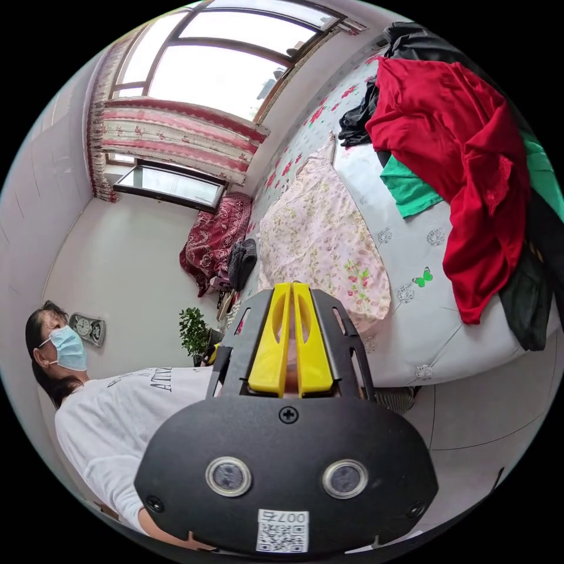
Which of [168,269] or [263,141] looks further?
[168,269]

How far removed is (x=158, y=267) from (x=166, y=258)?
131 mm

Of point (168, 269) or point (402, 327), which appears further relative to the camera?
point (168, 269)

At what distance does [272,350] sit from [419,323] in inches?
9.72

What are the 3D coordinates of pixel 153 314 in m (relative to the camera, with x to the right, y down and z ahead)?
(-1.329, 0.269, 1.375)

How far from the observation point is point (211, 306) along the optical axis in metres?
1.674

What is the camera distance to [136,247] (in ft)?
4.772

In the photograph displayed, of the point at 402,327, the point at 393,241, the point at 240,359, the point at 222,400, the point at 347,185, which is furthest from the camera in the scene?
the point at 347,185

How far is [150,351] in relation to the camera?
123.8 cm

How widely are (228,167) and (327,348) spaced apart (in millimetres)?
1915

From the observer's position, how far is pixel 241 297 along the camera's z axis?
3.873ft

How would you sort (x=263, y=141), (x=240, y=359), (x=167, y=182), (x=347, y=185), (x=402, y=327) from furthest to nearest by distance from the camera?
(x=167, y=182) > (x=263, y=141) > (x=347, y=185) > (x=402, y=327) > (x=240, y=359)

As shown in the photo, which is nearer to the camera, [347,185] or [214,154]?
[347,185]

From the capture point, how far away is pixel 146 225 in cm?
156.7

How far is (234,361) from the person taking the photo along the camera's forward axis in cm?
6.8

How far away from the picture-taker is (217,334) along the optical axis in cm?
125.6

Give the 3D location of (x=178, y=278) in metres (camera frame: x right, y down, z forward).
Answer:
(-1.156, -0.106, 1.606)

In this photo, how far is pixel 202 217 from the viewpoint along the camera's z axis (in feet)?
5.230

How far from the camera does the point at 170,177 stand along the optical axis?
1.499 m

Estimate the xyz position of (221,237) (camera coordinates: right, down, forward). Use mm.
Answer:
(-611, -499, 1517)

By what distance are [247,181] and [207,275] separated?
3.758ft

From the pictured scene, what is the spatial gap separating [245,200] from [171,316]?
154.3cm

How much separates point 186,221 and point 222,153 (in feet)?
3.260
